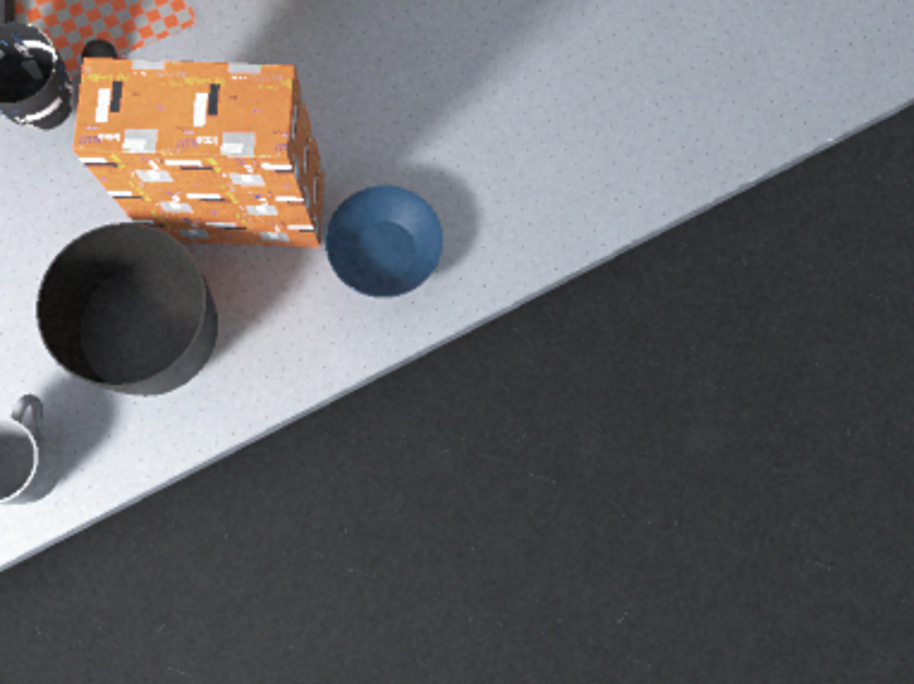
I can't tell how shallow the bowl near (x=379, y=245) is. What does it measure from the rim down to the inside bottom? 3.0 centimeters
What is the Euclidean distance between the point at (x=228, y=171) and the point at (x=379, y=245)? 22.4 centimeters
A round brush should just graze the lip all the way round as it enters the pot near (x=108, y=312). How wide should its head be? 14.2 centimeters
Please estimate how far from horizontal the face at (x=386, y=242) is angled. 0 degrees
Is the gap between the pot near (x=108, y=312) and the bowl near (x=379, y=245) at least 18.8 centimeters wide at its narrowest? nope
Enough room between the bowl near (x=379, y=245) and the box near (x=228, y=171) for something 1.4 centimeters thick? nope
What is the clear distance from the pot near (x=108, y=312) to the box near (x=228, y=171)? 1.2 centimeters
